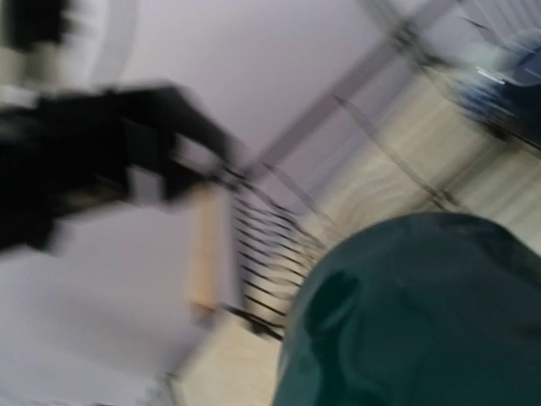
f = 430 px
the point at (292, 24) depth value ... 68.7 centimetres
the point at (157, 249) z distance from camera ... 68.2 centimetres
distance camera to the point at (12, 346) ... 62.2 centimetres
